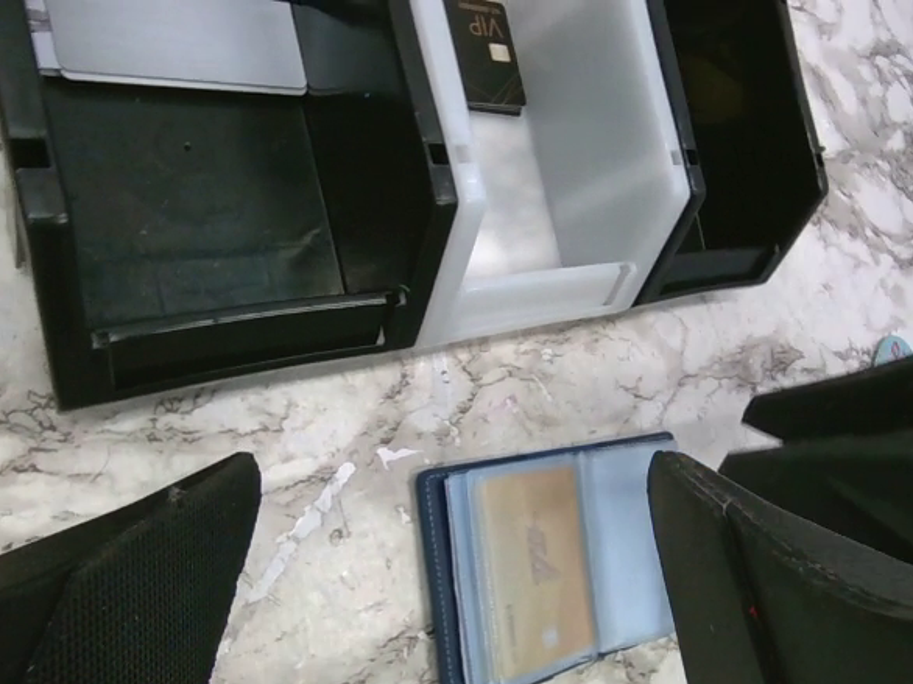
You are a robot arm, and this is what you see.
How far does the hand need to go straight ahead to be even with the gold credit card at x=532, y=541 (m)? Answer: 0.058 meters
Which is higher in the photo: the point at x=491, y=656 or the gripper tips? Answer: the gripper tips
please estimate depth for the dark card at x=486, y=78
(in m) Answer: 0.327 meters
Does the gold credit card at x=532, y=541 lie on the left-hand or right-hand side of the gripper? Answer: right
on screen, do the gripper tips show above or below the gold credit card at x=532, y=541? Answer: above
